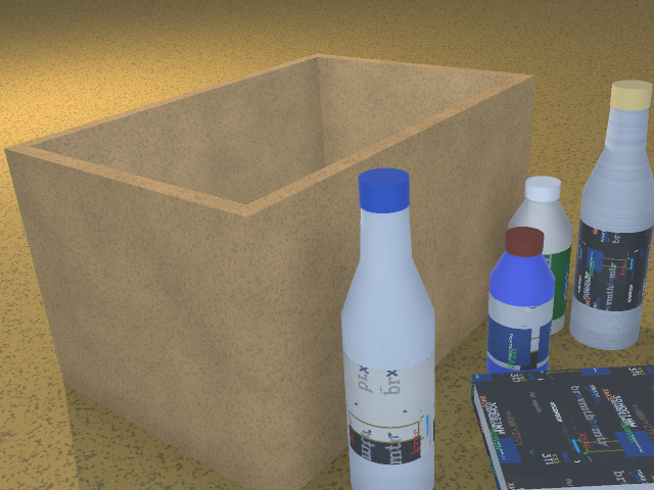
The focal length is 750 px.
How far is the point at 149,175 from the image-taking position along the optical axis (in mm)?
675

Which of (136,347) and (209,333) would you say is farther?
(136,347)

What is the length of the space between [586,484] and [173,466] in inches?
11.60

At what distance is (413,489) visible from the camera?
1.659ft

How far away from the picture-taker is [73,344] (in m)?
0.628

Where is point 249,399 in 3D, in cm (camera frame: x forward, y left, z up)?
(49.1, 5.1, -10.2)

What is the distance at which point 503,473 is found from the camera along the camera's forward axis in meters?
0.500

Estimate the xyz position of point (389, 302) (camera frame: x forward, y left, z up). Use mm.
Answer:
(449, -38, -35)

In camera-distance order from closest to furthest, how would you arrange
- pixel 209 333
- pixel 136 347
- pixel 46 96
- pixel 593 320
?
pixel 209 333
pixel 136 347
pixel 593 320
pixel 46 96

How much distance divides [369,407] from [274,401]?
0.202 feet

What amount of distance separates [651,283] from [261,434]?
0.473 m

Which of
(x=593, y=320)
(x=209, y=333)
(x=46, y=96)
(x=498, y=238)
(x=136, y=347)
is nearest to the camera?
(x=209, y=333)

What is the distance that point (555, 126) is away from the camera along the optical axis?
126.9 centimetres

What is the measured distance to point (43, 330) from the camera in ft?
2.478

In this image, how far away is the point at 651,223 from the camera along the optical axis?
2.038 feet

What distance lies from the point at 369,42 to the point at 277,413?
5.600ft

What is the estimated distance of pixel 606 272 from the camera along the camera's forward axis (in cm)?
63.5

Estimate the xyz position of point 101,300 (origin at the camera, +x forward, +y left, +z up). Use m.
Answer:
(0.567, 0.171, -0.042)

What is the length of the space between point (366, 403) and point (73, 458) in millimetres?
251

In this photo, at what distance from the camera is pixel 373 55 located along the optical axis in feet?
6.196

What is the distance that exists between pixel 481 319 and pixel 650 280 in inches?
7.80

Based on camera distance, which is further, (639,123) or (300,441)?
(639,123)

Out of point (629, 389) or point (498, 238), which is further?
point (498, 238)
